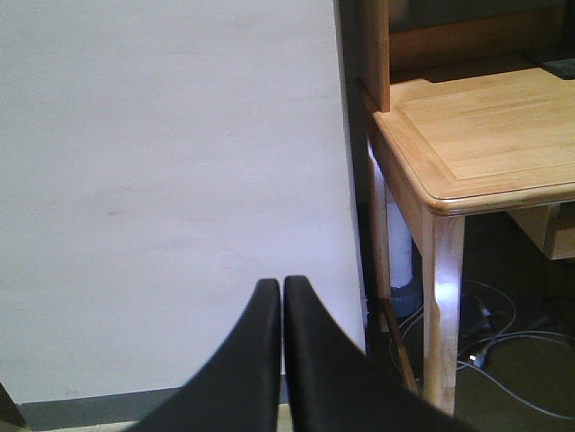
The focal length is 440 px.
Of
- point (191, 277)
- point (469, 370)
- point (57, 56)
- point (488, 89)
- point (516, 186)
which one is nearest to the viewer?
point (516, 186)

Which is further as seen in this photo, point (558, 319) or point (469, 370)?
point (558, 319)

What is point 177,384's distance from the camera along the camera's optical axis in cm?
106.9

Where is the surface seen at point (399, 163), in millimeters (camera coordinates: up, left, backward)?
(47, -172, -632)

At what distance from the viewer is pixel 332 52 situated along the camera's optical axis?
2.327 ft

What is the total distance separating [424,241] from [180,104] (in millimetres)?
442

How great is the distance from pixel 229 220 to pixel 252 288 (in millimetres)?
175

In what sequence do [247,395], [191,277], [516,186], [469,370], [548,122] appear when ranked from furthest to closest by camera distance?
[469,370]
[191,277]
[548,122]
[516,186]
[247,395]

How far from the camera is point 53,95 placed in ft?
2.400

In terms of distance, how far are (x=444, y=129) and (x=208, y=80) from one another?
0.374 metres

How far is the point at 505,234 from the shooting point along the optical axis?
160.7 cm

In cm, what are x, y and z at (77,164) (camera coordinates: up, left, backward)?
(5.8, 35.2, -79.3)

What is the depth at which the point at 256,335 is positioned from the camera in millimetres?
87

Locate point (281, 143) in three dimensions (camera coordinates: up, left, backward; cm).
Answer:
(9.4, -0.8, -78.5)

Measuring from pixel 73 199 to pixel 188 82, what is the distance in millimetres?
316

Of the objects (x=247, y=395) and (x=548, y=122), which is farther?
(x=548, y=122)

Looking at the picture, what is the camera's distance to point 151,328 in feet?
3.238

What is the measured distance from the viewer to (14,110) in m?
0.742

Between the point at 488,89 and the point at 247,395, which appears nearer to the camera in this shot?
the point at 247,395

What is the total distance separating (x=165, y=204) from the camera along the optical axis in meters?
0.839

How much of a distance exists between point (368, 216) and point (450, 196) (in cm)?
62.2

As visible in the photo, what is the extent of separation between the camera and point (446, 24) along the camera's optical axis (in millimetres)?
906

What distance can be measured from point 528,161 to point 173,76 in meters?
0.525
